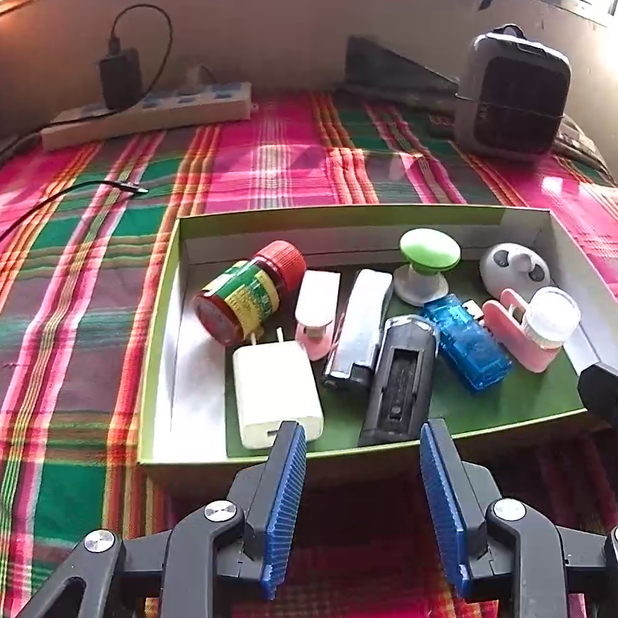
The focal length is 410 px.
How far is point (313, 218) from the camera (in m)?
0.230
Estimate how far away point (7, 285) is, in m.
0.207
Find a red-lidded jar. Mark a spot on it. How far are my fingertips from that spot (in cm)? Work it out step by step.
Where the fingertips would meet: at (359, 433), depth: about 13.1 cm
Red-lidded jar: at (235, 305), depth: about 17.8 cm
Forward = object depth - fingertip depth = 17.8 - 13.1 = 4.7 cm
Right of the fingertips: about -5.5 cm
Down from the fingertips: about -4.4 cm
Distance = sqrt(forward^2 + right^2 + down^2) = sqrt(4.7^2 + (-5.5)^2 + (-4.4)^2) = 8.5 cm
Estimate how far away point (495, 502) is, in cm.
8.0
